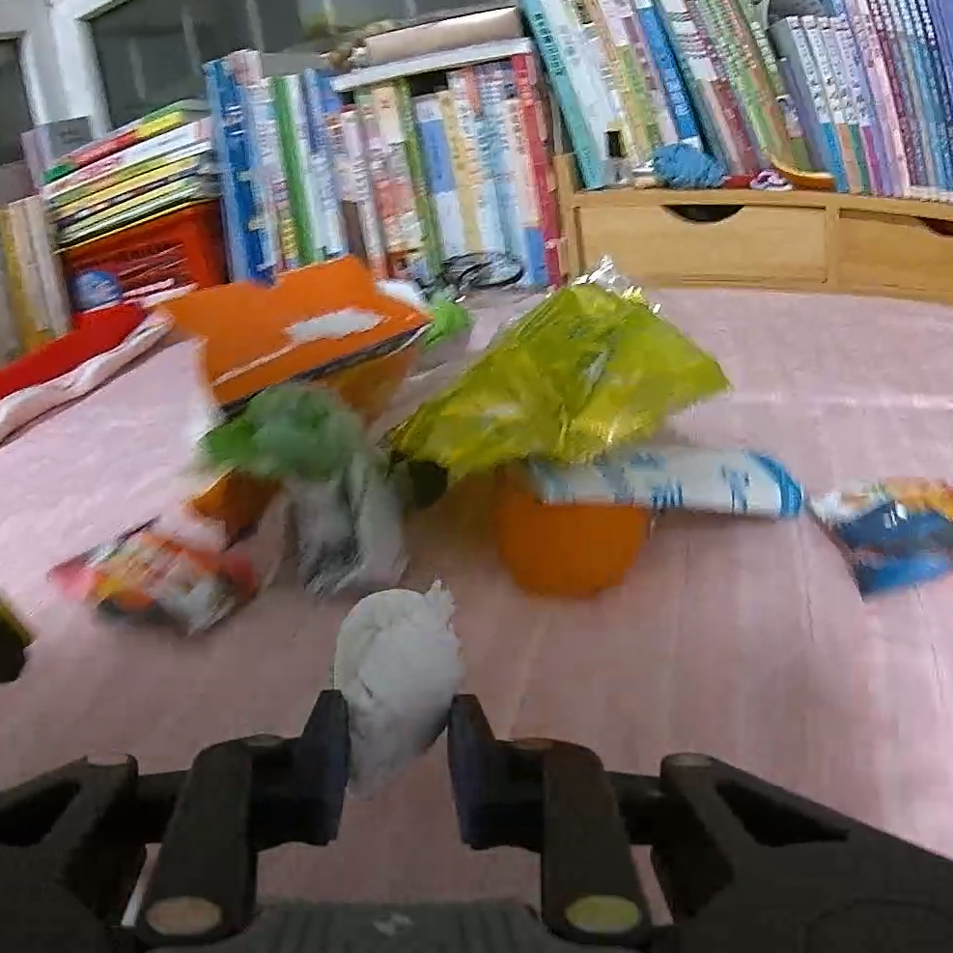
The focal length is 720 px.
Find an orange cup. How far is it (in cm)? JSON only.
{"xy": [569, 540], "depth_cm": 22.4}
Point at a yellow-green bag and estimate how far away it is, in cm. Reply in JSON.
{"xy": [559, 383], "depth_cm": 22.8}
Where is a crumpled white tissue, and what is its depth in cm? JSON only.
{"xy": [401, 665], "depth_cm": 11.6}
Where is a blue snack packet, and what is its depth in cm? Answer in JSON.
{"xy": [917, 524], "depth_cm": 20.3}
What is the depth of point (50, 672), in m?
0.253
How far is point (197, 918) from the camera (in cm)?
5.6
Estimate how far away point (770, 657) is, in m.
0.194
